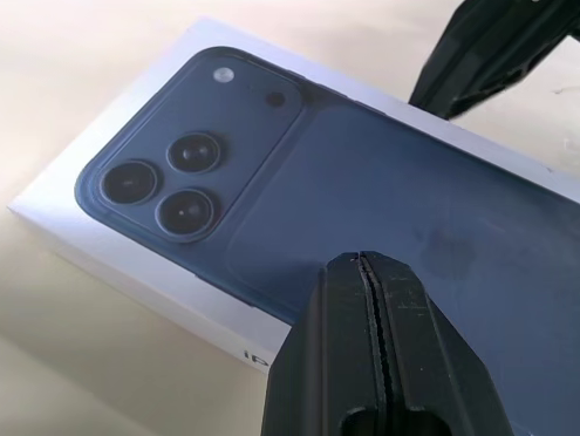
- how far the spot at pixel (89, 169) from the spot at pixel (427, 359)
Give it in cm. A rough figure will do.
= 11
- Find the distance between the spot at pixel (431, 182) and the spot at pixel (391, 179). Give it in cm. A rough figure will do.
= 1
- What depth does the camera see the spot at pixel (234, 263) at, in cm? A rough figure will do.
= 12
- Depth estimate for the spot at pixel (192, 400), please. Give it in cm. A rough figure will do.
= 12
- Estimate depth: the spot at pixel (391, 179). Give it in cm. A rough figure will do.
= 13
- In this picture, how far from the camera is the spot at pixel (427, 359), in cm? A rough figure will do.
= 6
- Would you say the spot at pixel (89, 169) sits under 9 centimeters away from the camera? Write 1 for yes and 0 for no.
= 0
